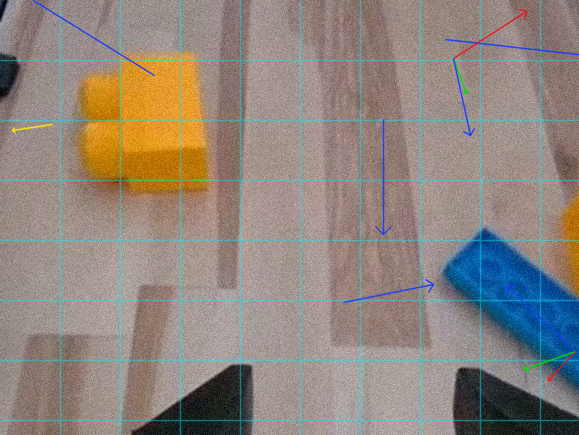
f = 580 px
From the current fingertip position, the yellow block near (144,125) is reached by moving 0.084 m left, 0.032 m up and 0.184 m forward.
